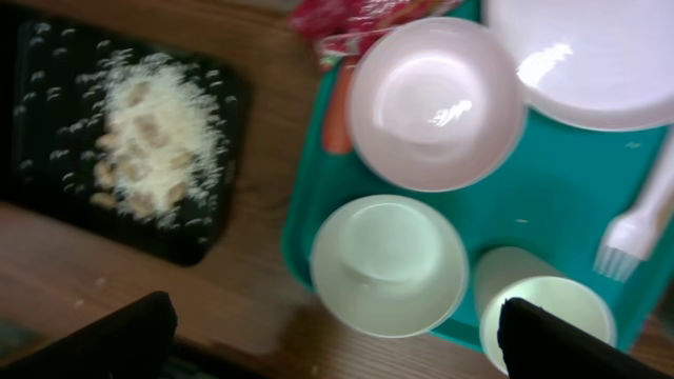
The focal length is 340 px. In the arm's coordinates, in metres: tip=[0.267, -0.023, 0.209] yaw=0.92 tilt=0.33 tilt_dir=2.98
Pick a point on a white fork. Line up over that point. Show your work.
White fork: at (633, 233)
Going straight down, the gripper lands at: (371, 199)
Error right in the image ≈ 0.203 m
Error up in the image ≈ -0.026 m
Image right, in the arm's axes = (cos(yaw), sin(yaw)) = (cos(0.92), sin(0.92)) = (0.606, 0.796)
Image up, in the arm's axes = (-sin(yaw), cos(yaw)) = (-0.796, 0.606)
Move = error right * image right + error up * image up = 0.203 * (0.606, 0.796) + (-0.026) * (-0.796, 0.606) = (0.144, 0.146) m
Target = tip + move = (0.267, -0.023) + (0.144, 0.146) = (0.411, 0.123) m
Distance to move = sqrt(0.144^2 + 0.146^2) = 0.205 m
Lined up before moving (within 0.02 m)? 0.205 >= 0.02, so no
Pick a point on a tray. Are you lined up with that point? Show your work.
Tray: at (38, 188)
Going straight down, the gripper lands at: (371, 199)
Error right in the image ≈ -0.362 m
Error up in the image ≈ -0.014 m (measured parallel to the ground, though from here the point appears above the landing spot)
Image right, in the arm's axes = (cos(yaw), sin(yaw)) = (cos(0.92), sin(0.92)) = (0.606, 0.796)
Image up, in the arm's axes = (-sin(yaw), cos(yaw)) = (-0.796, 0.606)
Move = error right * image right + error up * image up = -0.362 * (0.606, 0.796) + (-0.014) * (-0.796, 0.606) = (-0.208, -0.297) m
Target = tip + move = (0.267, -0.023) + (-0.208, -0.297) = (0.059, -0.320) m
Distance to move = sqrt((-0.208)^2 + (-0.297)^2) = 0.363 m
Lined up (within 0.02 m)? 0.363 >= 0.02, so no
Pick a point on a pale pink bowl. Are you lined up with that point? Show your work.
Pale pink bowl: at (436, 110)
Going straight down, the gripper lands at: (371, 199)
Error right in the image ≈ 0.049 m
Error up in the image ≈ 0.068 m
Image right, in the arm's axes = (cos(yaw), sin(yaw)) = (cos(0.92), sin(0.92)) = (0.606, 0.796)
Image up, in the arm's axes = (-sin(yaw), cos(yaw)) = (-0.796, 0.606)
Move = error right * image right + error up * image up = 0.049 * (0.606, 0.796) + 0.068 * (-0.796, 0.606) = (-0.024, 0.080) m
Target = tip + move = (0.267, -0.023) + (-0.024, 0.080) = (0.243, 0.057) m
Distance to move = sqrt((-0.024)^2 + 0.080^2) = 0.084 m
Lined up (within 0.02 m)? 0.084 >= 0.02, so no
